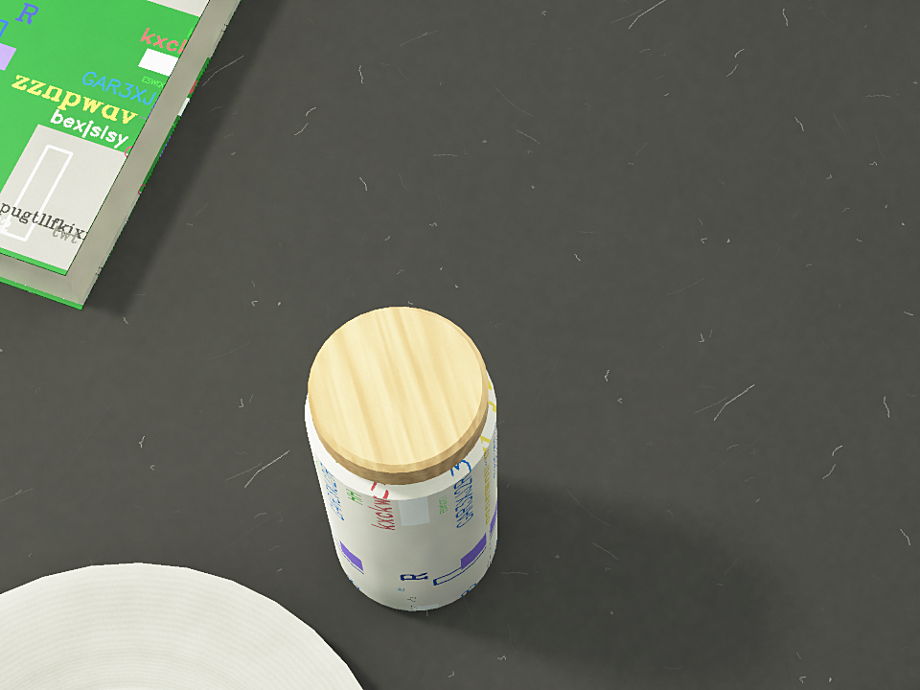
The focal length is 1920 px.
Estimate the distance between the camera and pixel (777, 611). (Unit: metres)
0.743 meters

I want to know how far pixel (720, 49) is from the jar near (406, 455). (Unit: metres)
0.320 meters

In this photo, does the jar near (406, 455) lie less than 0.3 meters from the point the shot was taken from?
no

i need the depth for pixel (742, 65)
(Unit: metres)
0.848 meters

Nearer to camera: pixel (478, 185), or pixel (415, 371)?
pixel (415, 371)

camera to pixel (720, 49) distance pls
(Unit: metres)
0.851 meters

Could you check if pixel (888, 472) is closer to the camera than 2 meters?
yes

